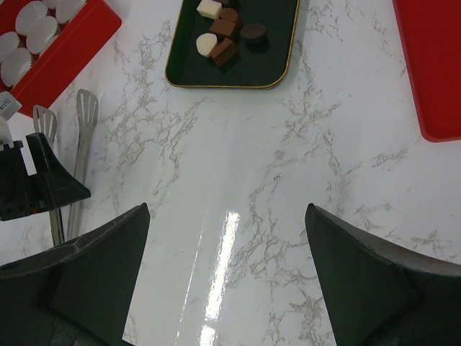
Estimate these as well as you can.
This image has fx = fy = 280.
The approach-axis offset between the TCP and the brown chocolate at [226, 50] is 302 mm.
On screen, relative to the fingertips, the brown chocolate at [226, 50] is higher.
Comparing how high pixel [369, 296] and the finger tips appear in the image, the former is lower.
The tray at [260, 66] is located 295 mm from the end effector's fingertips.
